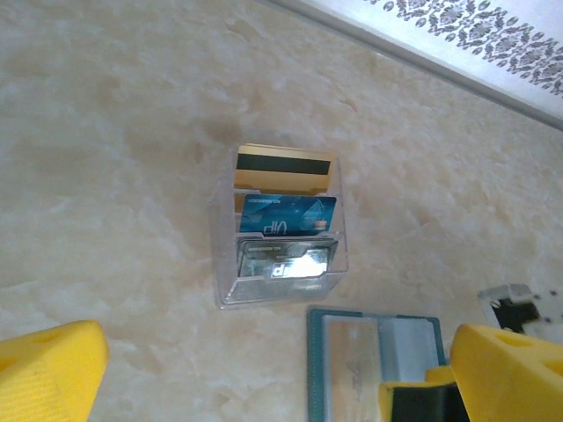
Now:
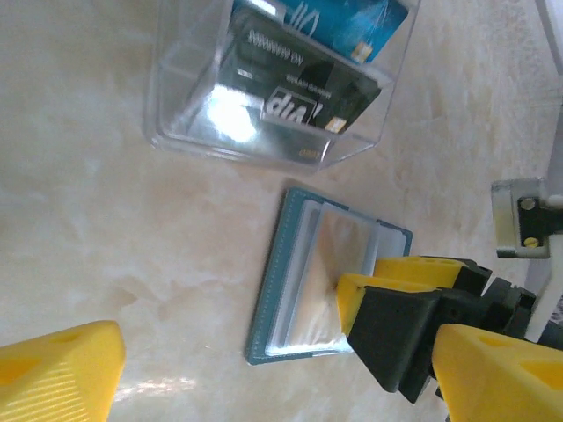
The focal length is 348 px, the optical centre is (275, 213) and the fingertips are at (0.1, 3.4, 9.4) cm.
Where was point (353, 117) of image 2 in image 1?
[329, 260]
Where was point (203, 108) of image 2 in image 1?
[238, 287]
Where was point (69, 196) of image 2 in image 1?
[187, 346]
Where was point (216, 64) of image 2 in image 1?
[235, 268]
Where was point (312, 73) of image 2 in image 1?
[289, 250]
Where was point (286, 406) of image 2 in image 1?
out of view
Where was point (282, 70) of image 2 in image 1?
[273, 255]
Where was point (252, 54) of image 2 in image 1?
[254, 255]
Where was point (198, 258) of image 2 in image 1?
[260, 368]
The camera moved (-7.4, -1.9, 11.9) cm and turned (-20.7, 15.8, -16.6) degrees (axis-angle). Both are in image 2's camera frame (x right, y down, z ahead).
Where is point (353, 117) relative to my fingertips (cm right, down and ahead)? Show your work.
In image 1: (329, 260)
Lens distortion: small
Without the rotation = (329, 260) rotated by (20.7, -15.8, 16.6) degrees = (235, 133)
Shift in x = 235 − 353 = -118 px
Pixels from centre = 235 − 275 = -40 px
Depth = (focal length × move right − pixels from centre × move ahead) / shift = (348 × (-7.4) − (-40) × 11.9) / (-118) = (-2575.2 − (-476)) / (-118) = -2099.2 / (-118) = 17.8 cm
Right of the camera = (x − centre x) × depth / focal length = (353 − 275) × 17.8 / 348 = 4.0 cm
Down from the camera = (y − centre y) × depth / focal length = (117 − 213) × 17.8 / 348 = -4.9 cm
From the fingertips = (right, down, depth) − fingertips = (4.0, -4.9, 17.8) − (0.1, 3.4, 9.4) = (3.9, -8.3, 8.4) cm
Between the fingers? no
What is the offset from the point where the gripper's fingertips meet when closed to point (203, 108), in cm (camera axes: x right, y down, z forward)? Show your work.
In image 1: (238, 287)
Lens distortion: small
Without the rotation = (238, 287) rotated by (20.7, -15.8, 16.6) degrees = (133, 132)
Shift in x = 133 − 203 = -70 px
Pixels from centre = 133 − 275 = -142 px
Depth = (focal length × move right − pixels from centre × move ahead) / shift = (348 × (-7.4) − (-142) × 11.9) / (-70) = (-2575.2 − (-1689.8)) / (-70) = -885.4 / (-70) = 12.6 cm
Right of the camera = (x − centre x) × depth / focal length = (203 − 275) × 12.6 / 348 = -2.6 cm
Down from the camera = (y − centre y) × depth / focal length = (108 − 213) × 12.6 / 348 = -3.8 cm
From the fingertips = (right, down, depth) − fingertips = (-2.6, -3.8, 12.6) − (0.1, 3.4, 9.4) = (-2.7, -7.2, 3.2) cm
Between the fingers? no
